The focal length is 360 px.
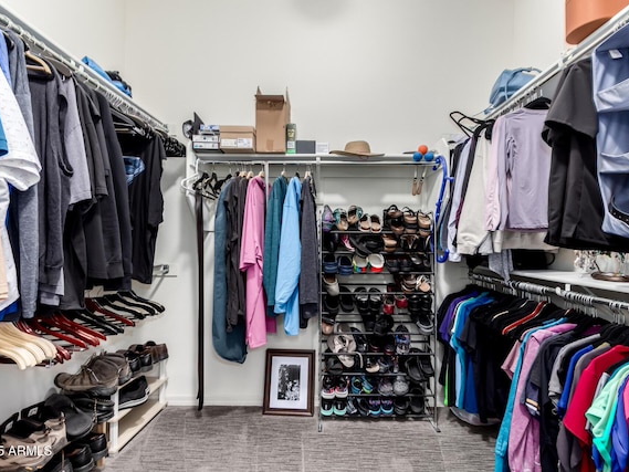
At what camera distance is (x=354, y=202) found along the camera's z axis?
2.75 metres

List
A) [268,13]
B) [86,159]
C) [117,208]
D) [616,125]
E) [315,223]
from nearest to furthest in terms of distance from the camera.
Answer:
[616,125] < [86,159] < [117,208] < [315,223] < [268,13]

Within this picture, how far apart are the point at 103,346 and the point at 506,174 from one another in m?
2.71

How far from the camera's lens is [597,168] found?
119cm

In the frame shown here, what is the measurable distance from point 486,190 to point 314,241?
3.53ft

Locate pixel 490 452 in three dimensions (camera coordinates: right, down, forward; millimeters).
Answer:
(1048, 1290, 2088)

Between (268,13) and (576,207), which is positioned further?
(268,13)

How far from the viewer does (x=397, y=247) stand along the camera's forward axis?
244 centimetres

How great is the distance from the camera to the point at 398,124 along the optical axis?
9.12ft

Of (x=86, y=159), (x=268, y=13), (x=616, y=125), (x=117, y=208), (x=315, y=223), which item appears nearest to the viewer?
(x=616, y=125)

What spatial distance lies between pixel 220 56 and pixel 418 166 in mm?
1765

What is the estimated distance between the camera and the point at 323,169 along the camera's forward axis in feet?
9.03

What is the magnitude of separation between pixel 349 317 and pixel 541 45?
233 centimetres

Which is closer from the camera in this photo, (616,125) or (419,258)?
(616,125)

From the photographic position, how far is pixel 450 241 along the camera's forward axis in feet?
6.99

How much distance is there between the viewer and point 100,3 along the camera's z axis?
2.58m

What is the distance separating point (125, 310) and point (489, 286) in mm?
2406

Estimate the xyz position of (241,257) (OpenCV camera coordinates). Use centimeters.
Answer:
(-47, 14, 232)

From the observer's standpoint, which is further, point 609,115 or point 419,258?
point 419,258

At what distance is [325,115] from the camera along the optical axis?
9.19 feet

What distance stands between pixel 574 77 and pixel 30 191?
1.93 m

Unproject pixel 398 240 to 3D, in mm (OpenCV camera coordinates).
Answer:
(586, 30, 2457)

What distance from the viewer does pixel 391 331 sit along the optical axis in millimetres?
2482
